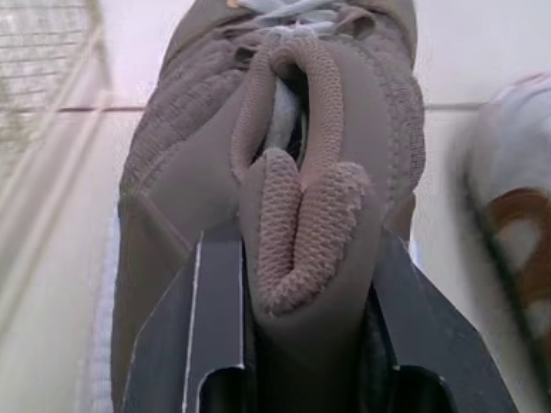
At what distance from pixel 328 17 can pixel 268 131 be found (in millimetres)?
46

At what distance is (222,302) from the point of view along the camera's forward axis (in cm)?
6.6

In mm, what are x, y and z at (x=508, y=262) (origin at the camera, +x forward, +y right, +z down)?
(188, 76, 18)

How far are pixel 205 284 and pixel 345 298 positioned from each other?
0.017 m

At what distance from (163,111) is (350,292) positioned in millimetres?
78

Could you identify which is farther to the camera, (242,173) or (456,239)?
(456,239)

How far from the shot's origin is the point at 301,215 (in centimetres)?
7.4

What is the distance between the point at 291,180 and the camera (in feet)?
0.258

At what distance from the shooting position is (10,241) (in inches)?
8.00

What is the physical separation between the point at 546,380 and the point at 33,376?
156 mm

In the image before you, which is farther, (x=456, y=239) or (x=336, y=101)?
(x=456, y=239)

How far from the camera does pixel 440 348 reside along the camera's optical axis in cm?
6.4

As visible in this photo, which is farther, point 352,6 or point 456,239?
point 456,239

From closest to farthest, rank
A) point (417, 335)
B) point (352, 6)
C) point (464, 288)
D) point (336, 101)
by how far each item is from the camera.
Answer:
point (417, 335) < point (336, 101) < point (352, 6) < point (464, 288)

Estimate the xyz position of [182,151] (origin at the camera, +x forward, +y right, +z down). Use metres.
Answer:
(0.110, -0.019, -0.011)

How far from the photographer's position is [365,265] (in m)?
0.069

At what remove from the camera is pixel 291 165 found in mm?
82

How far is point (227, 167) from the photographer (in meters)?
0.101

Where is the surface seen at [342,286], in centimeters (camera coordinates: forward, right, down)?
(6.7, 0.8, 1.0)

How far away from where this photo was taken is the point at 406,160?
0.330ft

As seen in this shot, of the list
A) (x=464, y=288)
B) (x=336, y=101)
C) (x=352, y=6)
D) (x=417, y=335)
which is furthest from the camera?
(x=464, y=288)

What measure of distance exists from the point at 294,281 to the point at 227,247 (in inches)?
0.58

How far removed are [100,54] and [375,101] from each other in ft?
0.689
